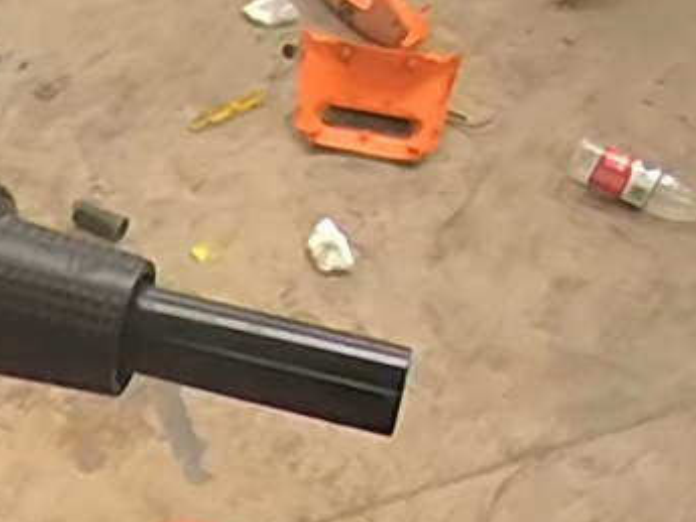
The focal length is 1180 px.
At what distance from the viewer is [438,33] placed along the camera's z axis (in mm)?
2067

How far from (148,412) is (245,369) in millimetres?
1095

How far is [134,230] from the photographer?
158.4cm

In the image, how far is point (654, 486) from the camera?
4.584 feet

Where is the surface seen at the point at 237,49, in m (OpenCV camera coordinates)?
(-0.192, -0.368, 2.035)

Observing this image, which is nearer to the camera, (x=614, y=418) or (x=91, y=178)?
(x=614, y=418)

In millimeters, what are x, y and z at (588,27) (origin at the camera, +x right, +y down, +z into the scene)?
(434, -426, 2188)

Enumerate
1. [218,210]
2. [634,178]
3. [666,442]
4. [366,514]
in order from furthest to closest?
[634,178] → [218,210] → [666,442] → [366,514]

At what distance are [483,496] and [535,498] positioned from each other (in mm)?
58

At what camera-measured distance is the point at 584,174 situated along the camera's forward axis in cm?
180.7

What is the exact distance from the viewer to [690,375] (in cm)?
154.3

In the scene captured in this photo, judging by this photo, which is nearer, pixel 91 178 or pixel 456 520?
pixel 456 520

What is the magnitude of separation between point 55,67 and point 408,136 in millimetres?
580

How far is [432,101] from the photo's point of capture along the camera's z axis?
1.846 meters

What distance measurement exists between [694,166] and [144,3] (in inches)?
38.09

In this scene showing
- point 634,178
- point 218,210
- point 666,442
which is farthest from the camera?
point 634,178

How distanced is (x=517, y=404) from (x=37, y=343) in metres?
1.229

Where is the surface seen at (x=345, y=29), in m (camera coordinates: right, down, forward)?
(-0.003, -0.413, 2.101)

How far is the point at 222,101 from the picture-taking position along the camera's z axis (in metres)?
1.948

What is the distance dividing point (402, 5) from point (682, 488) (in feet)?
3.259

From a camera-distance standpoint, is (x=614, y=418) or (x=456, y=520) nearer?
(x=456, y=520)

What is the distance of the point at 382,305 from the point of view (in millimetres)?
1588

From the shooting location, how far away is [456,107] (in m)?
1.979
